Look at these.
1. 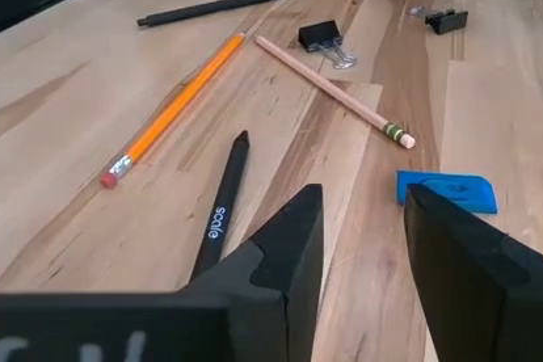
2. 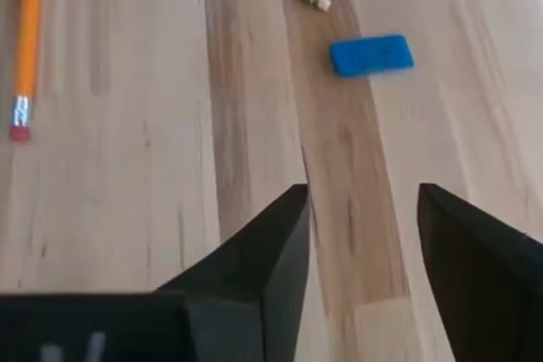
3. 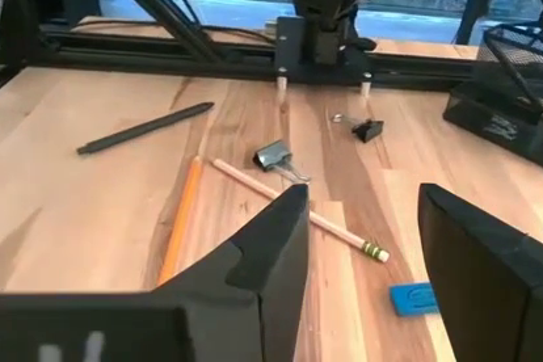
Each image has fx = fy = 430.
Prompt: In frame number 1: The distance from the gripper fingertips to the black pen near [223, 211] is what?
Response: 11.7 centimetres.

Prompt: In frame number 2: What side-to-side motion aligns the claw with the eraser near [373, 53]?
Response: 1.3 centimetres to the right.

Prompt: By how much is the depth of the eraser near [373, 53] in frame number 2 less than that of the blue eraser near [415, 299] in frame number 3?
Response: 4.3 centimetres.

